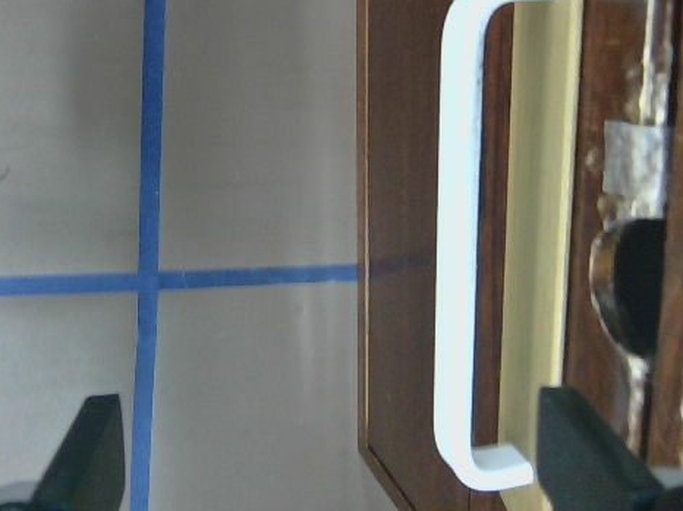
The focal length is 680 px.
remaining TCP advance to the drawer at pixel (x=400, y=176) - 16.3 centimetres
the drawer at pixel (x=400, y=176) lateral offset from jaws - Right 4.6 centimetres
TCP vertical move in camera frame for the drawer at pixel (x=400, y=176) - Up
